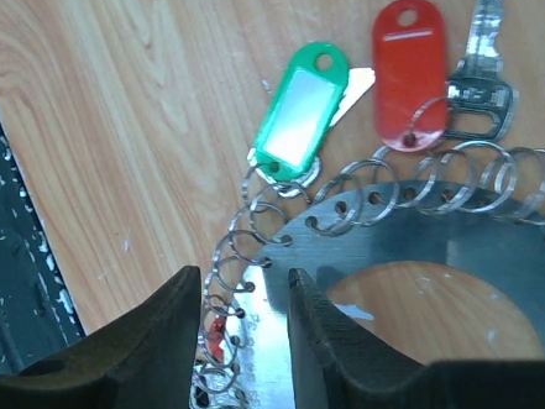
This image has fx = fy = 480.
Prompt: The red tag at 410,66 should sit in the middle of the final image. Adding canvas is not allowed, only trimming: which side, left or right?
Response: left

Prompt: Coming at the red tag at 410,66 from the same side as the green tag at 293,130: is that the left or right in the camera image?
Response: left

